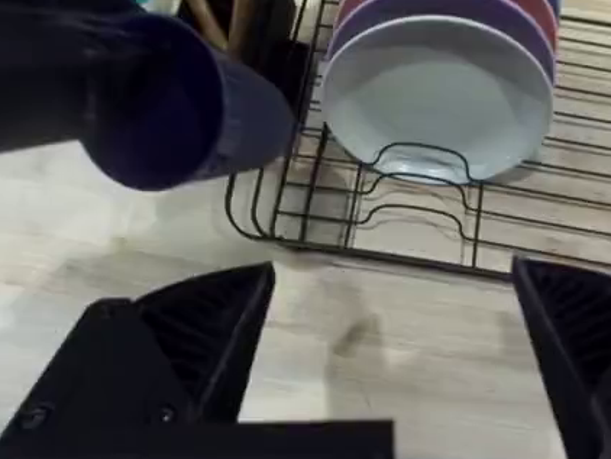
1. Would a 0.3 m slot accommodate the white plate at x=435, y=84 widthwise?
Yes.
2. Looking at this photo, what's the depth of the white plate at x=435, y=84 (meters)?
From the lens, the white plate at x=435, y=84 is about 0.399 m away.
